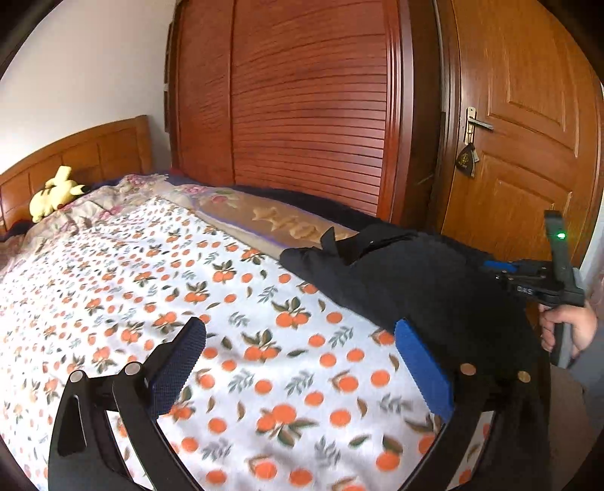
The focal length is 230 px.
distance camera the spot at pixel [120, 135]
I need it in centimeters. 119.4 centimeters
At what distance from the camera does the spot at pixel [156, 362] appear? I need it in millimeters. 69 millimeters
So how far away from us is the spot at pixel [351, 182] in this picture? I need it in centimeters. 61.6 centimeters
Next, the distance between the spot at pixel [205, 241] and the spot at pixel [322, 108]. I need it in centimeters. 48.1 centimeters
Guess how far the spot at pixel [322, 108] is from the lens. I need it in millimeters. 564 millimeters
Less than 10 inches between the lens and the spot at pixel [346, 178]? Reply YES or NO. NO
